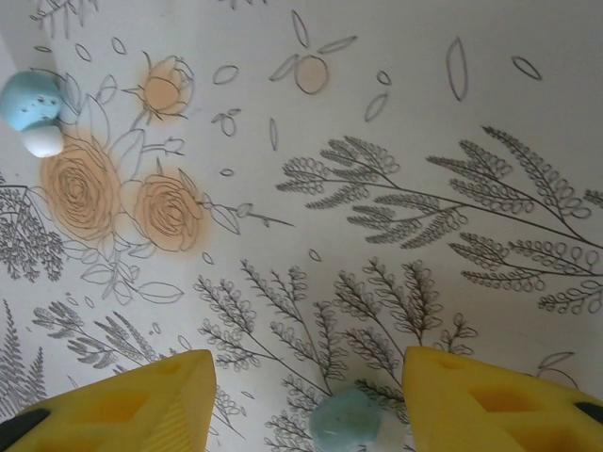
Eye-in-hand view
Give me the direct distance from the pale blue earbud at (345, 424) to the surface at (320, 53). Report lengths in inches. 3.9 inches
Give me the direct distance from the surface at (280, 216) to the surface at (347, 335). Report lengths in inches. 1.6 inches
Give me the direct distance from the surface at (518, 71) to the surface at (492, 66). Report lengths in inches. 0.2 inches
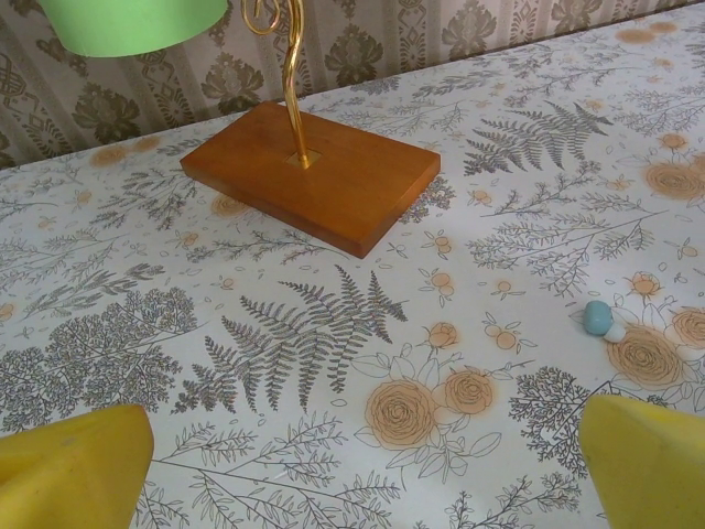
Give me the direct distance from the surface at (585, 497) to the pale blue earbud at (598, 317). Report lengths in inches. 4.0 inches
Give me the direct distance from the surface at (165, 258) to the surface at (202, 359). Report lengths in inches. 4.3 inches
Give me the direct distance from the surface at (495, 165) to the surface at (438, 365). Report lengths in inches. 7.9 inches
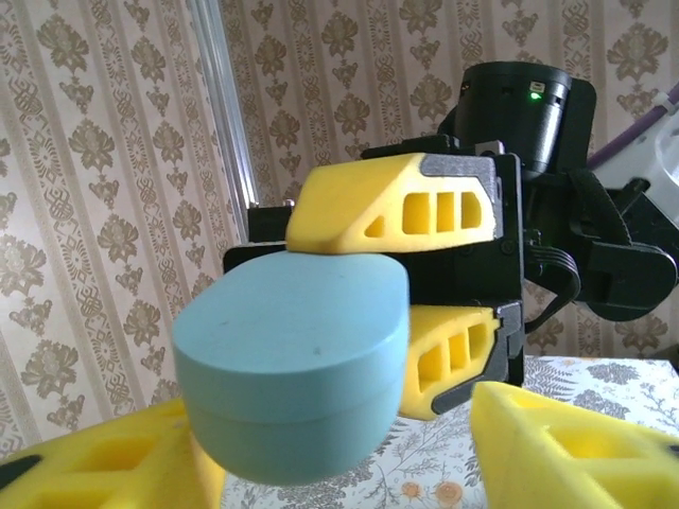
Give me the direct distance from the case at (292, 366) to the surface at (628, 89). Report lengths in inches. 27.7 inches
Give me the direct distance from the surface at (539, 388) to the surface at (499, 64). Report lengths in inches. 19.7 inches
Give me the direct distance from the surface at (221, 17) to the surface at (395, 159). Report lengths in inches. 33.4 inches
